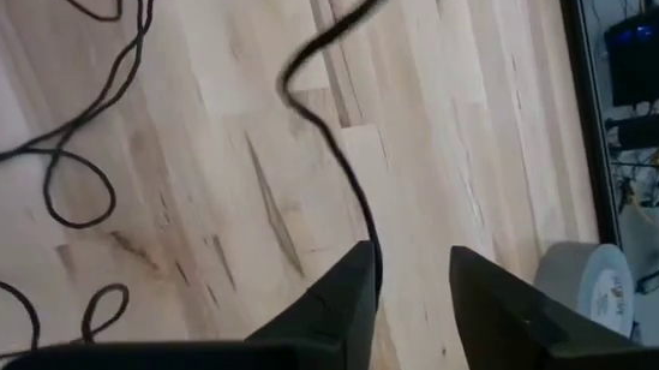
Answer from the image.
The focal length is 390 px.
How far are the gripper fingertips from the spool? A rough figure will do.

35 cm

